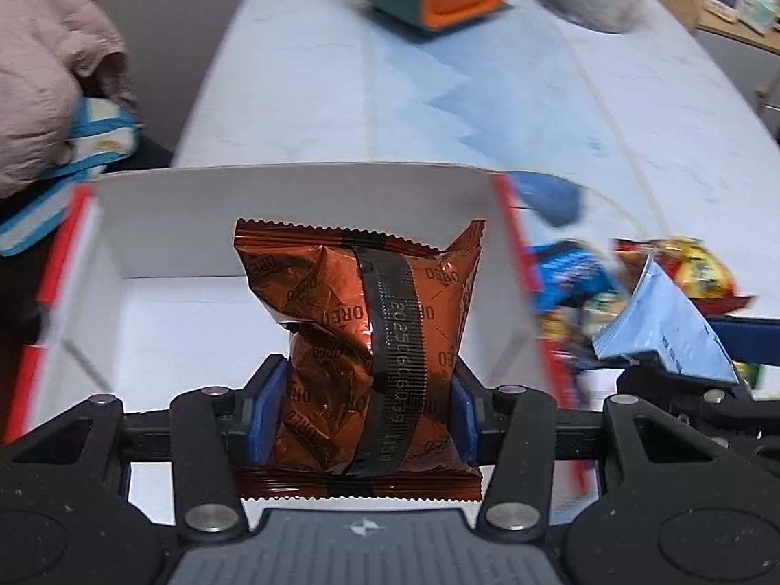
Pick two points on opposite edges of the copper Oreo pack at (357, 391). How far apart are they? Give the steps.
True size: about 7.5 cm
Endpoints: (356, 493), (359, 231)
Size in the image = sqrt((359 - 356)^2 + (493 - 231)^2) = 262 px
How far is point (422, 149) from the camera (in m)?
0.491
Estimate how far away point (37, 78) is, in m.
0.696
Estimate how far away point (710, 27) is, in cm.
74.1
